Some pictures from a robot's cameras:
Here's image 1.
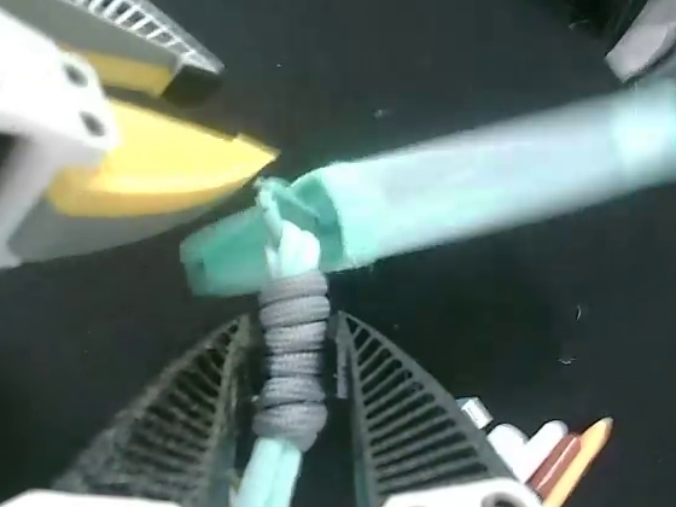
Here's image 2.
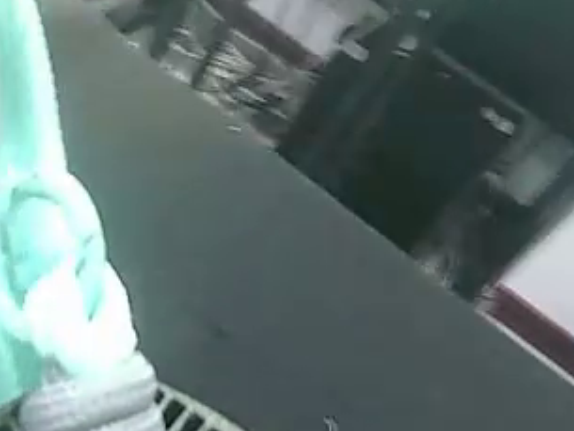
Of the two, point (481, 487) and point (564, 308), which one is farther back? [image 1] point (564, 308)
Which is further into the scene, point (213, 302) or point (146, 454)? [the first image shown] point (213, 302)
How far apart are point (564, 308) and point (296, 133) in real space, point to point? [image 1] approximately 20.4 centimeters
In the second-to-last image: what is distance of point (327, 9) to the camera approximately 37.9 centimeters
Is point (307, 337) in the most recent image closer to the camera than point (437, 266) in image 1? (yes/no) no
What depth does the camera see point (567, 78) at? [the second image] approximately 166.4 centimeters
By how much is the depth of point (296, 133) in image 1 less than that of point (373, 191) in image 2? 154.0 centimeters
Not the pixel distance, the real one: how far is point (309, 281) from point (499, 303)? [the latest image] approximately 166.2 centimeters
